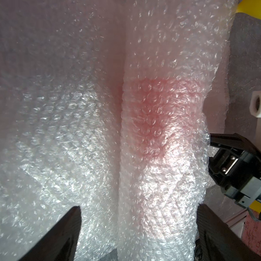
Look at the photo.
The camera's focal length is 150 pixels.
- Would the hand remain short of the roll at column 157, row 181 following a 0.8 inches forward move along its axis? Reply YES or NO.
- YES
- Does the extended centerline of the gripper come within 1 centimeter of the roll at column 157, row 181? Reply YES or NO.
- NO
